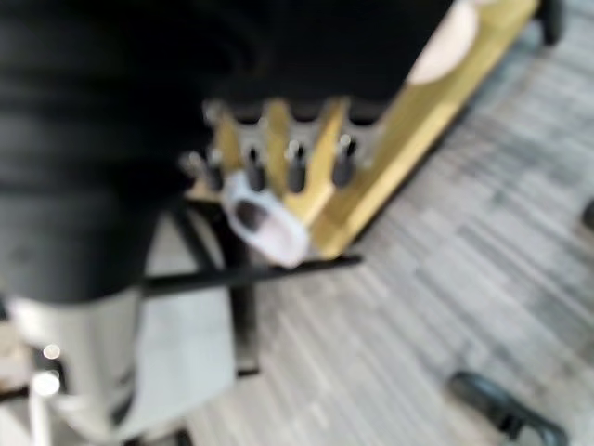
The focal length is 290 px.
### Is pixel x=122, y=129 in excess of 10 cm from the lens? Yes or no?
No.

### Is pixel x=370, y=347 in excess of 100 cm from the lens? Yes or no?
No.

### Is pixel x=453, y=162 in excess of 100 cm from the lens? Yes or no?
No.

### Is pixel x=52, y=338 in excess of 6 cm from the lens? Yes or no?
Yes.

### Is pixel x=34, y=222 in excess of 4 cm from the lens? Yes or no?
Yes.

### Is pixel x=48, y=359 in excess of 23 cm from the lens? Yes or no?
No.

